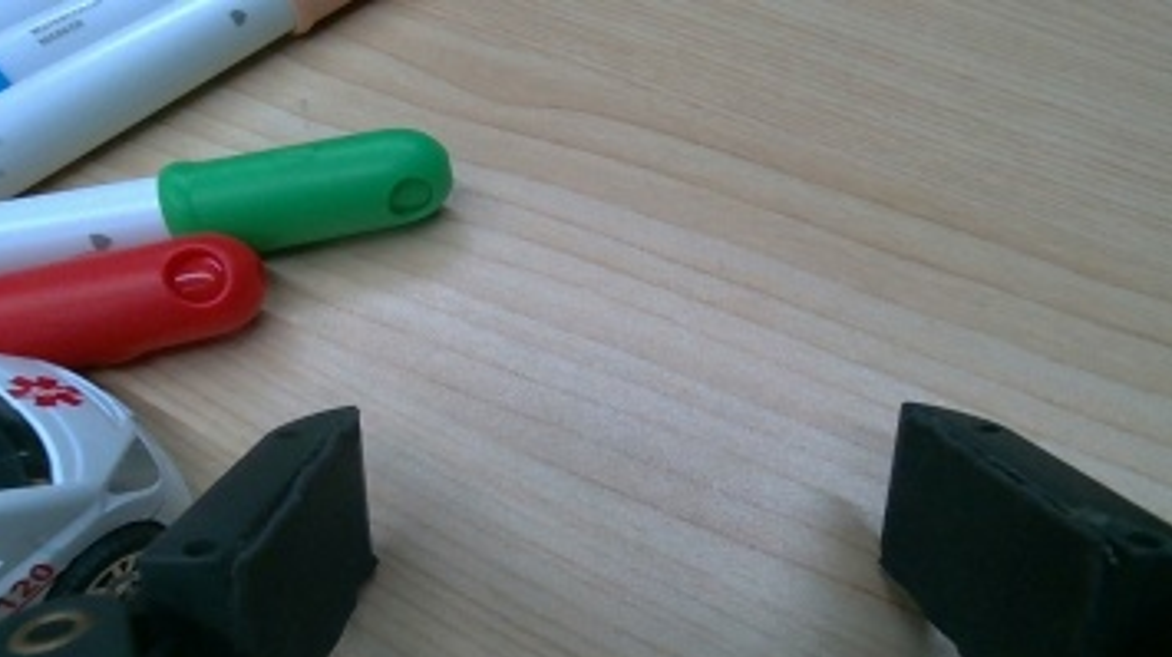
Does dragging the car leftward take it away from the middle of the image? yes
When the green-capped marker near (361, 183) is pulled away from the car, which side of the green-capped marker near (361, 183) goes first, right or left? right
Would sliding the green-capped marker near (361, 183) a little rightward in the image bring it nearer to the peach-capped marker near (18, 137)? no
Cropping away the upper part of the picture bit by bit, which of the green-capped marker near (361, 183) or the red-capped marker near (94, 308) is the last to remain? the red-capped marker
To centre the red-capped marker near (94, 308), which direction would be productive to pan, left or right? left
